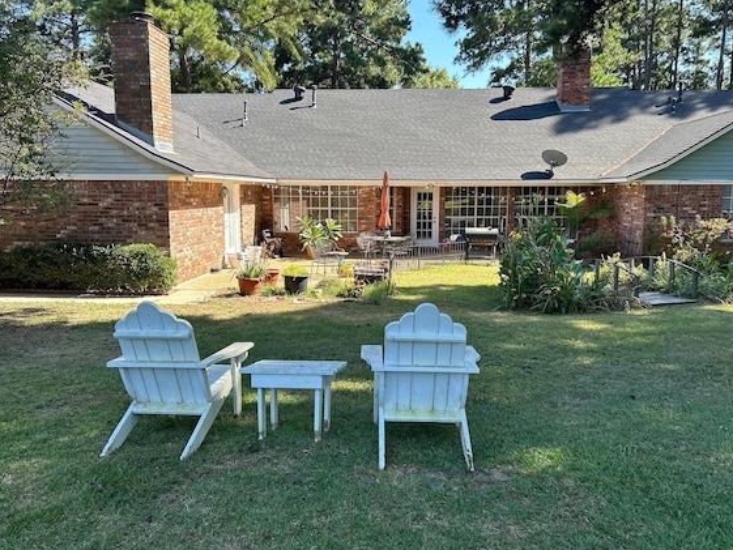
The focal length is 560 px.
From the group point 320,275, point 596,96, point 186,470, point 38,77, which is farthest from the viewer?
point 596,96

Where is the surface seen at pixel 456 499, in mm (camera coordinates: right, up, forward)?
(542, -1349, 3362)

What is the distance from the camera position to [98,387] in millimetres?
5453

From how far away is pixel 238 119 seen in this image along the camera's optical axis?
19.2 metres

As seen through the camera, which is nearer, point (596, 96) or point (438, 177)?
point (438, 177)

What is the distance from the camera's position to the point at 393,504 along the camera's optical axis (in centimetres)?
332

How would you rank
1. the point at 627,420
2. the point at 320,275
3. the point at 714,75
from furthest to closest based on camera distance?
1. the point at 714,75
2. the point at 320,275
3. the point at 627,420

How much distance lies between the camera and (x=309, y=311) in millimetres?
9018

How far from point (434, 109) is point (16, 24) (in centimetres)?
1498

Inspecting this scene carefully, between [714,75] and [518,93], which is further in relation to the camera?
[714,75]

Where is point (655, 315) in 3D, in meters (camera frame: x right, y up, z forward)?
(4.40, -0.62, 8.46)

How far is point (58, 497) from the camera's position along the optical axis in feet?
11.2

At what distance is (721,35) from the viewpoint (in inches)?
1368

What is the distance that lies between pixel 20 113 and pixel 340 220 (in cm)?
1060

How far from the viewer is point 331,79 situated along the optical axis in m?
31.7

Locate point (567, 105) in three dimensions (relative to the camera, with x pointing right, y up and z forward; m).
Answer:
(7.13, 6.01, 19.71)

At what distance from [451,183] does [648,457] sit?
12762 millimetres

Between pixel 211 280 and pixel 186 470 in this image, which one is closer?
pixel 186 470

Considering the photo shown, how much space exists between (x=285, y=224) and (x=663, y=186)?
10.6m

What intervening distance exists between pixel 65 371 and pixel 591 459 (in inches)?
203

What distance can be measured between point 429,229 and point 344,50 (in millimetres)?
17824

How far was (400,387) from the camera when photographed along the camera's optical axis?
3.97 m

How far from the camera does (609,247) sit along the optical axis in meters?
15.6
